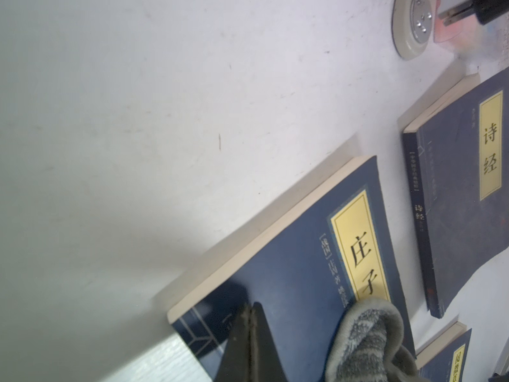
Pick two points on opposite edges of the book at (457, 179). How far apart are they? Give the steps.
Real span ≈ 18.4 cm
Edges: (456, 84), (459, 290)
Apparent span = √((459 - 456)² + (290 - 84)²) = 206 px
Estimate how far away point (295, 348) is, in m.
0.11
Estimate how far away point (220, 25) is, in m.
0.08
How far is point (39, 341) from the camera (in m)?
0.07
